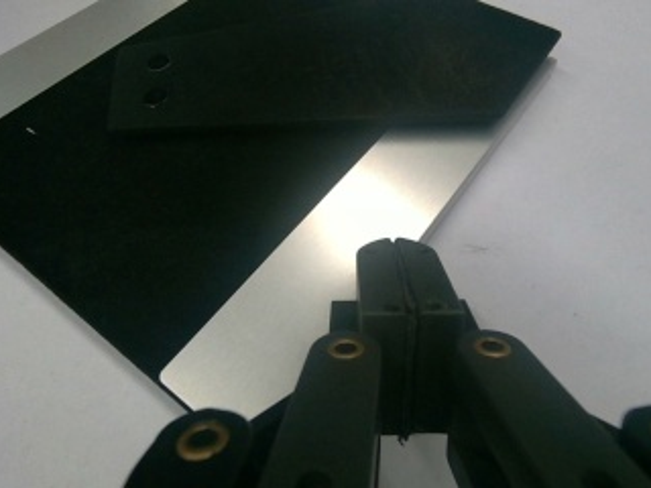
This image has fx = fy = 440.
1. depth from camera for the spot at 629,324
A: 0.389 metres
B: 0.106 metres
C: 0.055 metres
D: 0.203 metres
B
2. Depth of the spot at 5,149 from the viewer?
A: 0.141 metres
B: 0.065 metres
A
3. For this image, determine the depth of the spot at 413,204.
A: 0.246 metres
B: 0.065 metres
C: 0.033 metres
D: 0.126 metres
D
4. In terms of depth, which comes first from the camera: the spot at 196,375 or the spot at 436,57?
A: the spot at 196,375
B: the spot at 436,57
A
